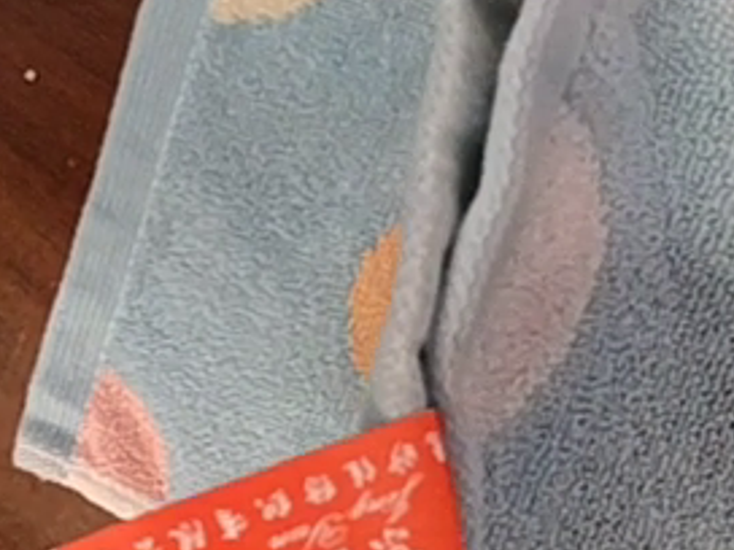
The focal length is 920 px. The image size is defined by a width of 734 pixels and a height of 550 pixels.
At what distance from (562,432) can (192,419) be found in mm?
90

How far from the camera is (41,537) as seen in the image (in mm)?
204

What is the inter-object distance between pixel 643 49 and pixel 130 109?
11.4 centimetres

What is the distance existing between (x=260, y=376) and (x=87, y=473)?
0.153 ft

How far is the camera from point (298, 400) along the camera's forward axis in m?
0.178

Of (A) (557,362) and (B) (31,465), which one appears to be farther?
(B) (31,465)

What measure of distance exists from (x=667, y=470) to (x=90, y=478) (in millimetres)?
123

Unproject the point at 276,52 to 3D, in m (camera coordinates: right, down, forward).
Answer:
(-0.018, -0.044, 0.178)

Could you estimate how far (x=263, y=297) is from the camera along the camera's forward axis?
18.2 centimetres

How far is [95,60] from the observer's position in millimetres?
196

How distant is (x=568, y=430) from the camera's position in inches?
4.79

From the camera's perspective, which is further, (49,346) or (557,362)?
(49,346)

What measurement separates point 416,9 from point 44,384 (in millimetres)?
114

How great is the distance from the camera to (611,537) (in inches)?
4.93

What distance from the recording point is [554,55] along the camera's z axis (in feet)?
0.349

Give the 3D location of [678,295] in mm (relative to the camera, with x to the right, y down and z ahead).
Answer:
(42, 3, 119)

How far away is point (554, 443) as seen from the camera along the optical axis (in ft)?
0.399

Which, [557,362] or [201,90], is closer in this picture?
[557,362]

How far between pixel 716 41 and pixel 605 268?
3.3 cm

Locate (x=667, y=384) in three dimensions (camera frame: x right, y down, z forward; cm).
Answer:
(4.1, 1.6, 12.2)

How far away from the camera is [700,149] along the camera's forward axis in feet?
0.375
